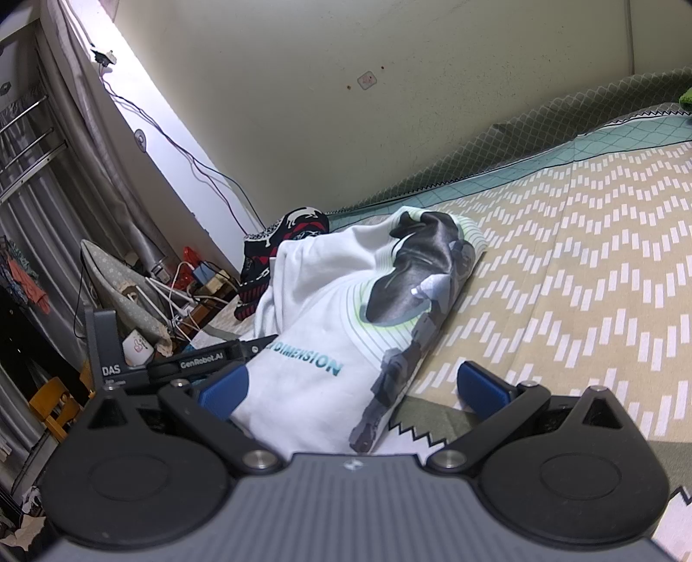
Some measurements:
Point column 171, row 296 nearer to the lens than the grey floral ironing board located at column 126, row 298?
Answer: no
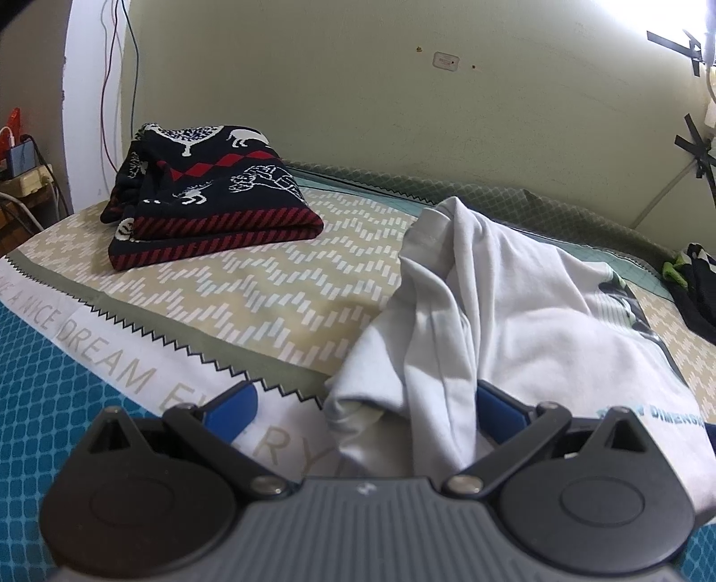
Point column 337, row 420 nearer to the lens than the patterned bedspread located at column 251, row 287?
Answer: yes
